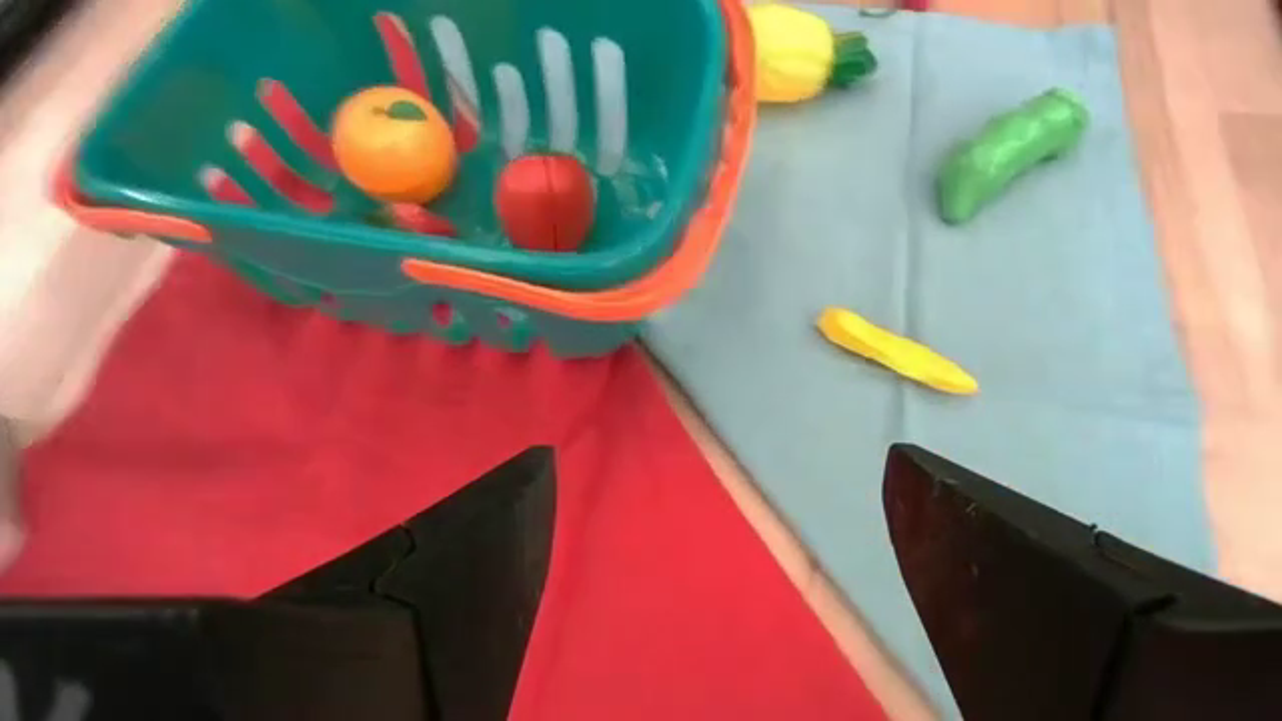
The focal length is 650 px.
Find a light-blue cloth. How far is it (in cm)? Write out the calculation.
Location: (1026, 291)
Edges: (697, 404), (1166, 298)
Apparent size = sqrt((1166 - 697)^2 + (404 - 298)^2) = 481 px
Physical size: about 21.6 cm
Depth = focal length * physical size / apparent size = 650 * 21.6 / 481 = 29.2 cm
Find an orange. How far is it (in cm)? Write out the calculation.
Location: (393, 139)
Edges: (333, 140), (455, 148)
Apparent size = sqrt((455 - 333)^2 + (148 - 140)^2) = 122 px
Physical size: about 5.2 cm
Depth = focal length * physical size / apparent size = 650 * 5.2 / 122 = 27.7 cm
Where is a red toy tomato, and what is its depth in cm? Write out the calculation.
Location: (545, 199)
Edges: (495, 203), (593, 203)
Apparent size = 593 - 495 = 98 px
Physical size: about 4.2 cm
Depth = focal length * physical size / apparent size = 650 * 4.2 / 98 = 27.9 cm
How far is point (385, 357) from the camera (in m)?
0.282
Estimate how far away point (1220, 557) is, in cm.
23.5
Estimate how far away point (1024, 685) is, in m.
0.066
